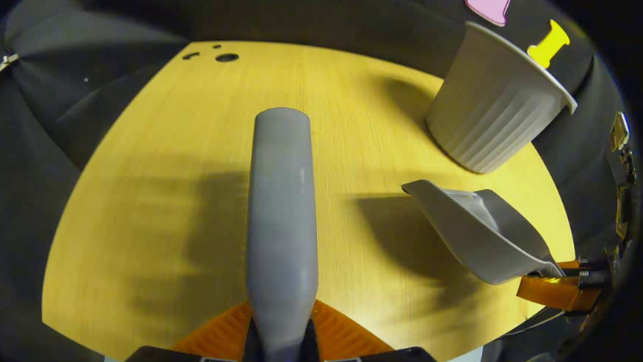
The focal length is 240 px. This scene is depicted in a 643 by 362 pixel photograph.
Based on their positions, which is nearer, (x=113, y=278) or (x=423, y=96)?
(x=113, y=278)

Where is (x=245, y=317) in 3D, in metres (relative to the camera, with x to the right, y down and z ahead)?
(-0.038, 0.083, 0.103)

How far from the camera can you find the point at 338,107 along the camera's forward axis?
1.300 ft

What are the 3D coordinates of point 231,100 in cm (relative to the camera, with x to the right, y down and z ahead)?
(-14.4, -15.4, 35.3)

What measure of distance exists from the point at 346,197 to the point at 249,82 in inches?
12.09

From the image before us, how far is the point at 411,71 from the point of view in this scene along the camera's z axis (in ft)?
2.023

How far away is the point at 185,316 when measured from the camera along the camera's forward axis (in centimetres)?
15.6

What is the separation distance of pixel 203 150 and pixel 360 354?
11.66 inches

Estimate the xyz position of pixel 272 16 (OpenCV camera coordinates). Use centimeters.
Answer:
(-10.1, -48.2, 46.3)

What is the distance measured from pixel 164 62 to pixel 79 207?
56.0 centimetres

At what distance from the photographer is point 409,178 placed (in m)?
0.329

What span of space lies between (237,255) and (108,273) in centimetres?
14.8

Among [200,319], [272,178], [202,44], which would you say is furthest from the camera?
[202,44]

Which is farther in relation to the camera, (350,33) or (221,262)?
(350,33)

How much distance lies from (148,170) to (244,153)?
129 mm

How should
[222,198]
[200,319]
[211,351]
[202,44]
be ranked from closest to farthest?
[211,351]
[200,319]
[222,198]
[202,44]

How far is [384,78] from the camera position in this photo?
0.526 meters

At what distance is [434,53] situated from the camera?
0.548 meters

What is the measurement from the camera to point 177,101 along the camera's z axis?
13.00 inches

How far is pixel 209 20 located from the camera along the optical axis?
0.441 meters

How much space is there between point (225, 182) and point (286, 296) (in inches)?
7.88

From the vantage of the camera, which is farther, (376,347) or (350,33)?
(350,33)

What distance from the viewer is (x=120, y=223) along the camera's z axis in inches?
7.44
